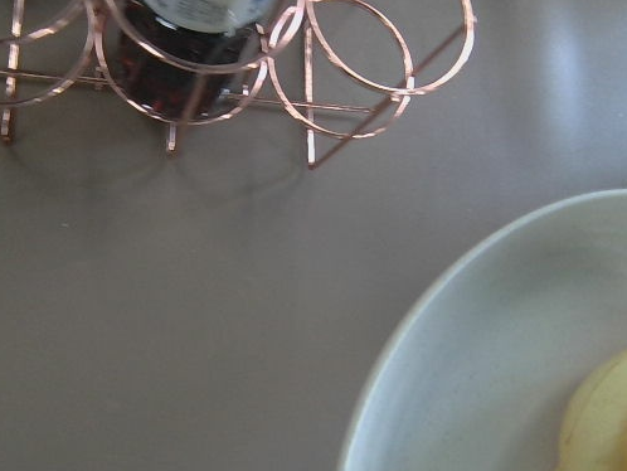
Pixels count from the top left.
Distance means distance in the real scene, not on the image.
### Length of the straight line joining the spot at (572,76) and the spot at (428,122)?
0.159 meters

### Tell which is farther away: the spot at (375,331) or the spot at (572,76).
the spot at (572,76)

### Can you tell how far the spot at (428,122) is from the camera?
0.423 meters

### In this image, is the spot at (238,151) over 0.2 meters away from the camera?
yep

